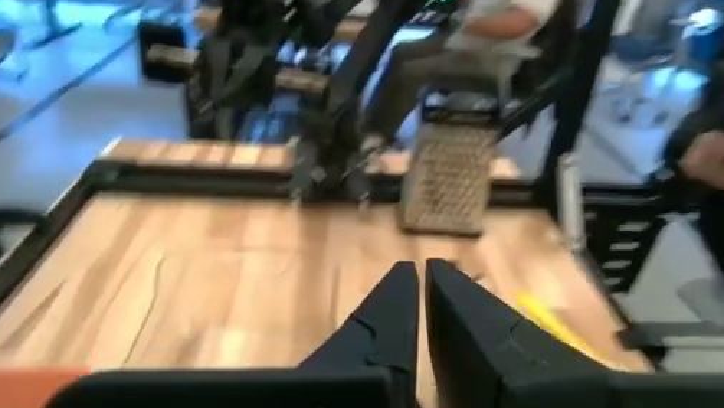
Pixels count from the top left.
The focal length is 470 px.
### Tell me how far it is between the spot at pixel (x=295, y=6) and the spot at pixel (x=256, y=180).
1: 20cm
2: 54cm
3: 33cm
3

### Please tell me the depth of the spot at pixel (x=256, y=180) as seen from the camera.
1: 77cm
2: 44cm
1

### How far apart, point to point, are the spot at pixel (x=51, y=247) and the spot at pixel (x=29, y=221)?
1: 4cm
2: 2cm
1

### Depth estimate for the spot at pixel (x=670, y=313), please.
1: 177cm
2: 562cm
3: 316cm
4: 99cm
1

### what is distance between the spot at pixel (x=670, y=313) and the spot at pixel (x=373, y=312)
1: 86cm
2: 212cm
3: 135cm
2

